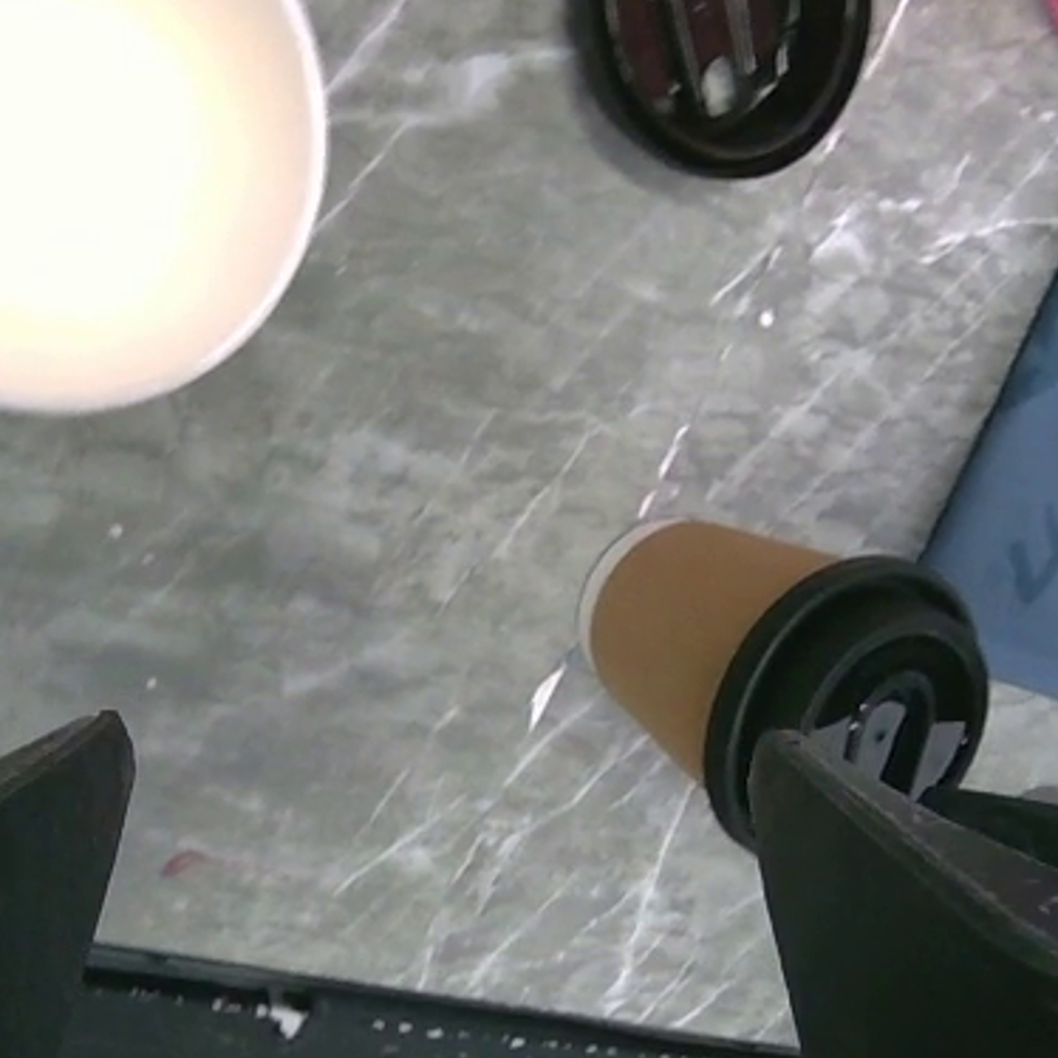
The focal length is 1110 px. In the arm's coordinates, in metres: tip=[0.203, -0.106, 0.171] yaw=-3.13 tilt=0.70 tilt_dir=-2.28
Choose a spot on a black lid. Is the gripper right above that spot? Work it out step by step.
Black lid: at (725, 35)
Spot straight below the gripper: (150, 476)
Gap right in the image ≈ 0.164 m
Gap up in the image ≈ 0.109 m
Image right, in the arm's axes = (cos(yaw), sin(yaw)) = (cos(-3.13), sin(-3.13)) = (-1.000, -0.012)
Image up, in the arm's axes = (-sin(yaw), cos(yaw)) = (0.012, -1.000)
Move = gap right × image right + gap up × image up = 0.164 × (-1.000, -0.012) + 0.109 × (0.012, -1.000) = (-0.163, -0.111) m
Goal = tip + move = (0.203, -0.106) + (-0.163, -0.111) = (0.040, -0.217) m
Length of the move = √((-0.163)² + (-0.111)²) = 0.197 m
Lined up (within 0.02 m)? 0.197 ≥ 0.02, so no
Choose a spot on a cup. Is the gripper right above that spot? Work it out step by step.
Cup: at (26, 154)
Spot straight below the gripper: (150, 476)
Gap right in the image ≈ -0.020 m
Gap up in the image ≈ 0.076 m
Image right, in the arm's axes = (cos(yaw), sin(yaw)) = (cos(-3.13), sin(-3.13)) = (-1.000, -0.012)
Image up, in the arm's axes = (-sin(yaw), cos(yaw)) = (0.012, -1.000)
Move = gap right × image right + gap up × image up = -0.020 × (-1.000, -0.012) + 0.076 × (0.012, -1.000) = (0.021, -0.076) m
Goal = tip + move = (0.203, -0.106) + (0.021, -0.076) = (0.224, -0.182) m
Length of the move = √(0.021² + (-0.076)²) = 0.079 m
Lined up (within 0.02 m)? 0.079 ≥ 0.02, so no
